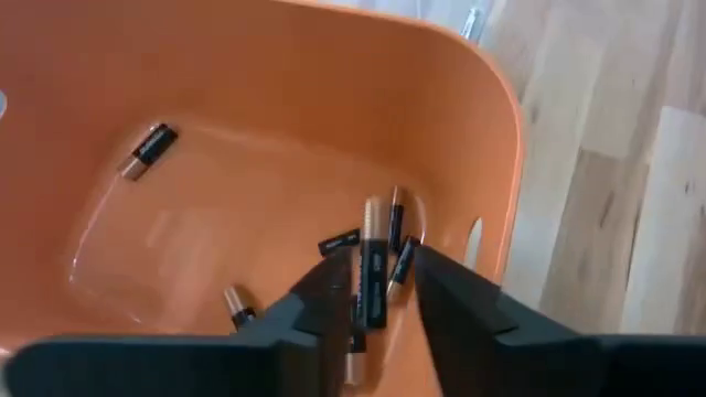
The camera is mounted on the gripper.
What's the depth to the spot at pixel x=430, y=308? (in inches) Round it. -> 4 in
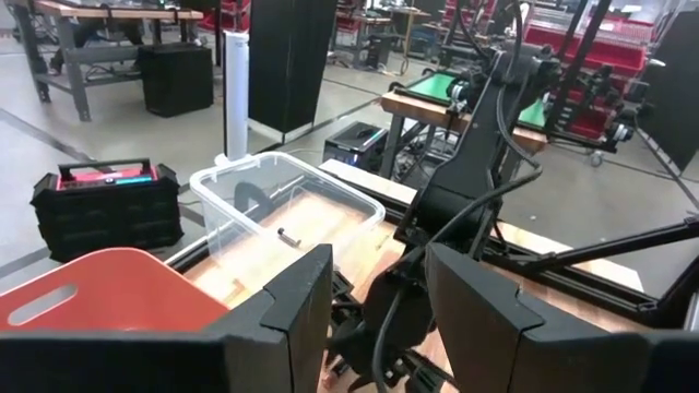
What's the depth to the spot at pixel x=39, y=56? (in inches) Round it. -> 125 in
